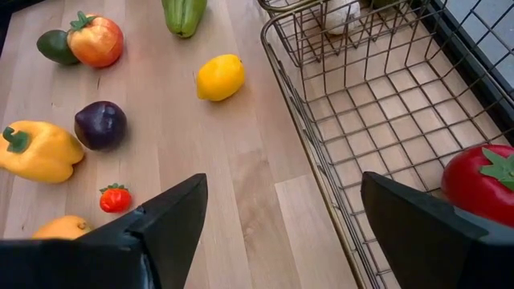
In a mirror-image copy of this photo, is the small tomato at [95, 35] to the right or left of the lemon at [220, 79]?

right

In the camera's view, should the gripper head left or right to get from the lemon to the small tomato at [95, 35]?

left

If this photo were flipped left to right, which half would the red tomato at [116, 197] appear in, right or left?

right

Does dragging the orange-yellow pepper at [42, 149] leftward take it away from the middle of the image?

yes

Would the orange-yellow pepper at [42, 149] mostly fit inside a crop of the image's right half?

no

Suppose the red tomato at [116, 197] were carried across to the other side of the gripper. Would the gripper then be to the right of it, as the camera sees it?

no

